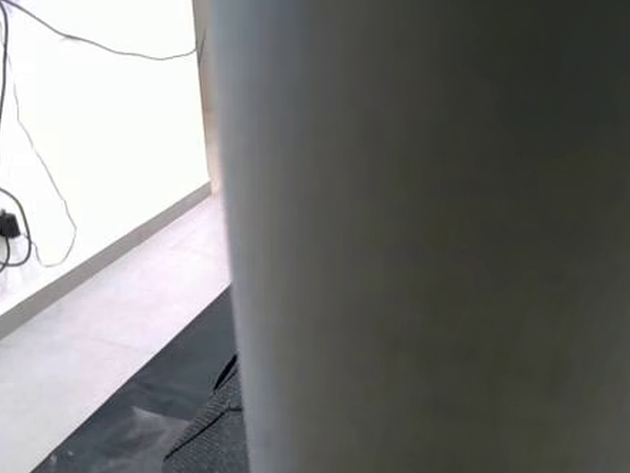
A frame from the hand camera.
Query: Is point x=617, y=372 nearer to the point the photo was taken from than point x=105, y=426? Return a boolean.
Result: true
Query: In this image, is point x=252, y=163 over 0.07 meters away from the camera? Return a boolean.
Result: false
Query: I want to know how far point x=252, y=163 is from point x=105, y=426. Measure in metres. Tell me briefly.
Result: About 0.324 meters.
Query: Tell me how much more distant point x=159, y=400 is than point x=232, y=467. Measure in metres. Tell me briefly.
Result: Around 0.280 meters deeper.
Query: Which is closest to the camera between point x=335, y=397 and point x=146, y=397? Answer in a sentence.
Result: It looks like point x=335, y=397 is nearer.
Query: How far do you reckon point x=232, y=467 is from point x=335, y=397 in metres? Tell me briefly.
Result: 0.023 meters
